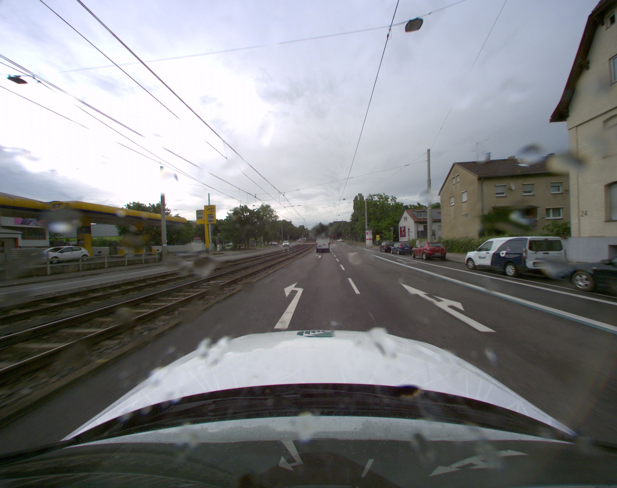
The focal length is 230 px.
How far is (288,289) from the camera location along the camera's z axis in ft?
25.7

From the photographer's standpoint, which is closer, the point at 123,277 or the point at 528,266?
the point at 528,266

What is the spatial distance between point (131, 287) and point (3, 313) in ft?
9.28

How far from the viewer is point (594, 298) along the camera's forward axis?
20.1ft

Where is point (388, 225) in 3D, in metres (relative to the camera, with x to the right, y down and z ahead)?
(20.21, -4.64, 61.54)

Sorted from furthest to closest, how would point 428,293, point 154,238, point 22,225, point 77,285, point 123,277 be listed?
point 154,238 → point 22,225 → point 123,277 → point 77,285 → point 428,293

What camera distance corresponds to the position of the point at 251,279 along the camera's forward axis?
991cm

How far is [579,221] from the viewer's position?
12.8m

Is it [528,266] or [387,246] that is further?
[387,246]

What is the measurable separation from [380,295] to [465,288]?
10.3 feet

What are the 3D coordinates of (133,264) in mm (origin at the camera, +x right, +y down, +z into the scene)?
(-17648, 2128, 22693)

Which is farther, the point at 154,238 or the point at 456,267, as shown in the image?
the point at 154,238

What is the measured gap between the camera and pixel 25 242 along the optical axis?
121 feet

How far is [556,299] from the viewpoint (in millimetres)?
5995

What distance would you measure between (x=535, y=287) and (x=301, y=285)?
25.6ft

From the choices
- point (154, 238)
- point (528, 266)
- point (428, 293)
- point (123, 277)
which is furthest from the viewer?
point (154, 238)

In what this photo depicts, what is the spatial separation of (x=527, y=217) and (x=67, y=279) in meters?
38.7

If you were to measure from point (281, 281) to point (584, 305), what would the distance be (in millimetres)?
8702

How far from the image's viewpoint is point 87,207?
20.5m

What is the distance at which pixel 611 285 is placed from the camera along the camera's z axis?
6.36 m

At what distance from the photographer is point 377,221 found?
64.2 metres

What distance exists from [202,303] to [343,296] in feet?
12.3

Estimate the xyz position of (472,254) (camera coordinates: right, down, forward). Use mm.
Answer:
(8767, 650, 12656)
